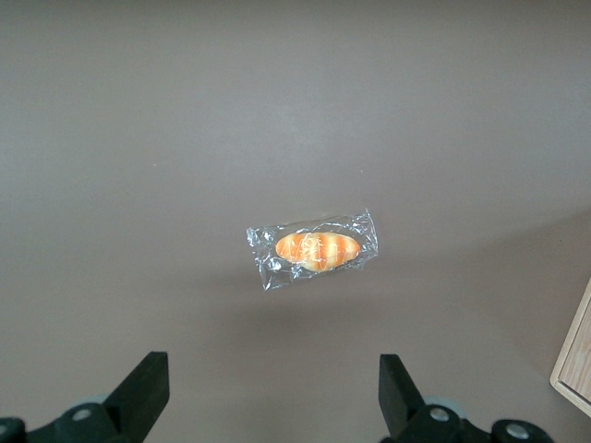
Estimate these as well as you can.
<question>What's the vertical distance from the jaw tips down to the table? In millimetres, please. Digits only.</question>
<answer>423</answer>
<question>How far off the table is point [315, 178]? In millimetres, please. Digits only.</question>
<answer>0</answer>
